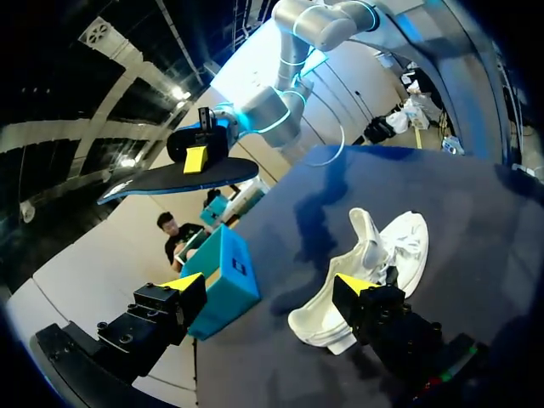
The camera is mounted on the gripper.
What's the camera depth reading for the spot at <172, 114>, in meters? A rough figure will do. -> approximately 4.6 m
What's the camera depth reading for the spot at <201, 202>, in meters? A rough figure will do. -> approximately 2.5 m
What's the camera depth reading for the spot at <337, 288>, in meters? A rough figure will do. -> approximately 0.1 m
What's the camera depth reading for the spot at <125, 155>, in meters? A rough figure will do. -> approximately 4.2 m
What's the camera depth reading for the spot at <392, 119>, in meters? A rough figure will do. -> approximately 1.7 m
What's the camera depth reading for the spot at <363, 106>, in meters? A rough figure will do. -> approximately 2.0 m
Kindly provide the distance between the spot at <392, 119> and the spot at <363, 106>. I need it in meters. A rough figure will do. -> approximately 0.5 m
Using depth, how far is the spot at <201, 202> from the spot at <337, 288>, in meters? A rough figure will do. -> approximately 2.6 m
